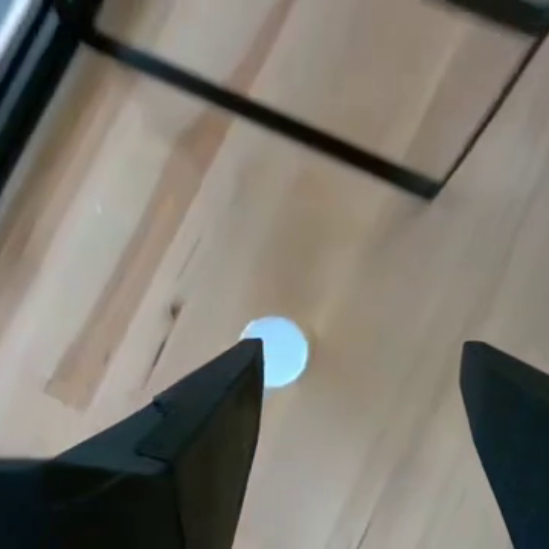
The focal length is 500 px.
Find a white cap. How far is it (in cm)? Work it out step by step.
Position in the image: (278, 330)
Edge pixels: (264, 318), (294, 380)
Size in the image = sqrt((294 - 264)^2 + (380 - 318)^2) = 69 px
True size: about 3.4 cm
Distance from the camera = focal length * true size / size in the image = 500 * 3.4 / 69 = 24.6 cm
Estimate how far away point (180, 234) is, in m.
0.26
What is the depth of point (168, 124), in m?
0.26
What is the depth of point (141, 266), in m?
0.26
